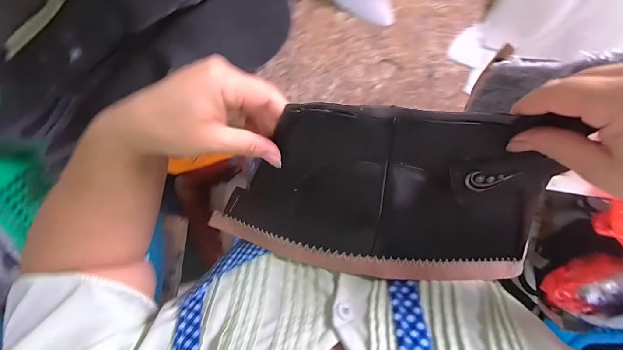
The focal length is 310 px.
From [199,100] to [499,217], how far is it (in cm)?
24.0

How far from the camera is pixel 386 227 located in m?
0.228

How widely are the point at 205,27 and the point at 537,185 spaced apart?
40.6 cm

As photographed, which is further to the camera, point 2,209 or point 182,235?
point 182,235

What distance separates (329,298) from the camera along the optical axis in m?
0.234

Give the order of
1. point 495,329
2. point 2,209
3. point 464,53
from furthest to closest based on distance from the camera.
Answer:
point 2,209 → point 464,53 → point 495,329

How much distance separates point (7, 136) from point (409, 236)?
0.592 m

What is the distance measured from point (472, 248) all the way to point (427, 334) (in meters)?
0.079

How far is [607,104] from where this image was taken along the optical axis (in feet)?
0.507

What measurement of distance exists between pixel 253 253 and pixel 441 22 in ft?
1.190

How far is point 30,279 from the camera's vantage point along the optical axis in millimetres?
261

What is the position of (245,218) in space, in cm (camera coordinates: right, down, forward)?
(-6.1, 4.0, 28.4)

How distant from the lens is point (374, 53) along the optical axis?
40.8cm

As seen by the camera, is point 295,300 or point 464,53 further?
point 464,53

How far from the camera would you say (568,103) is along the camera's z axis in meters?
0.172

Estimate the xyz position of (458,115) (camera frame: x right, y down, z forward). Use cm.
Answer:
(9.7, -3.9, 20.3)

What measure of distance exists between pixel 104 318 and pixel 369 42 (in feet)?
1.336

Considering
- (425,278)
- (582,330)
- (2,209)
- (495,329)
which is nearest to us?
(495,329)

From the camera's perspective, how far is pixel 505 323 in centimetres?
21.8

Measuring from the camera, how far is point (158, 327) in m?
0.233

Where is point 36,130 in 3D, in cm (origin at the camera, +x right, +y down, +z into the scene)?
(-41.1, -6.6, 46.1)

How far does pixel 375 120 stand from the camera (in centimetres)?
21.4

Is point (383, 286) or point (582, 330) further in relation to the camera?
point (582, 330)
